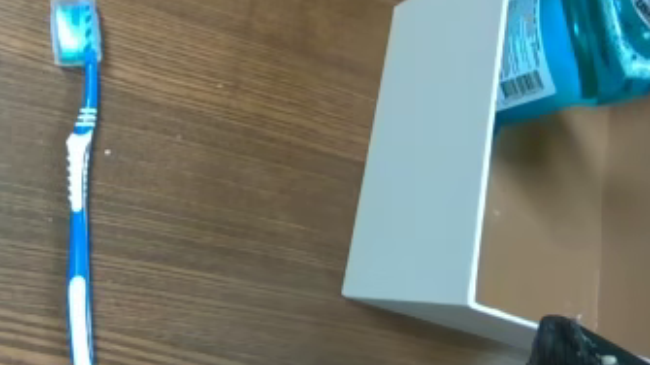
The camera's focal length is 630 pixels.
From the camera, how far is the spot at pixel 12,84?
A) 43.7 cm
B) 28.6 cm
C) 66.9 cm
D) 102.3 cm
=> B
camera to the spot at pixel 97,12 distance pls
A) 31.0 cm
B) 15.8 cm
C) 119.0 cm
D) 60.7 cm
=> A
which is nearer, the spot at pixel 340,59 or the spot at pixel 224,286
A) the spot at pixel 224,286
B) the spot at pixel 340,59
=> A
